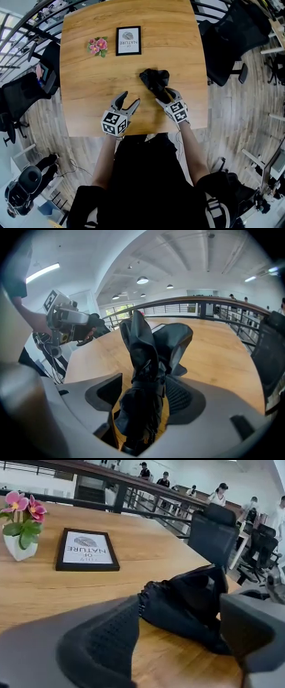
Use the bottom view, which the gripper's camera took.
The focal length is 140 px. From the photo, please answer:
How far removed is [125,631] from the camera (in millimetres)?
94

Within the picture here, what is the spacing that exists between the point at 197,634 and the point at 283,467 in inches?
132.60

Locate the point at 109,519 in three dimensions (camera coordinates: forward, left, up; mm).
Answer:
(657, 172, 260)

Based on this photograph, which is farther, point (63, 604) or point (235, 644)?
point (63, 604)

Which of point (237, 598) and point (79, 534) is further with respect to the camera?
point (79, 534)

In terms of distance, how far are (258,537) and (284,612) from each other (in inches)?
95.73

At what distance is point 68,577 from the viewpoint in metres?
0.31

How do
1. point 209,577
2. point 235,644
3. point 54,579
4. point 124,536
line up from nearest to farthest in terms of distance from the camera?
point 235,644, point 209,577, point 54,579, point 124,536

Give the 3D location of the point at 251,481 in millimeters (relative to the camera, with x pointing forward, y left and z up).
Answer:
(2772, -3384, 2768)

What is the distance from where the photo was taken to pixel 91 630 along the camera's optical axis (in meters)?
0.07

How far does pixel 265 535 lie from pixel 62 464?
247.6cm

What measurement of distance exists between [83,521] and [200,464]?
17.774 ft

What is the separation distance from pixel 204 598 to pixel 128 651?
148 millimetres

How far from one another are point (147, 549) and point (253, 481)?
190.95 inches

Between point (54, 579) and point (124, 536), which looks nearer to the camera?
point (54, 579)

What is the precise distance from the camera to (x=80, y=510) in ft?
2.06

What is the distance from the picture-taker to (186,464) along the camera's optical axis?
4044 mm

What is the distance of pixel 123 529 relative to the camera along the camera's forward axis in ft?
1.96

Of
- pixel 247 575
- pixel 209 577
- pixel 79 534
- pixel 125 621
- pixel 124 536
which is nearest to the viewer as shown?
pixel 125 621

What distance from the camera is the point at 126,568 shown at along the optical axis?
39.4 cm

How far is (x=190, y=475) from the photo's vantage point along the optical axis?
4.10m

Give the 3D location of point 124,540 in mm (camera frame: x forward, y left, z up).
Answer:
(524, 72, 125)

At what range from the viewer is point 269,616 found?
4.4 cm
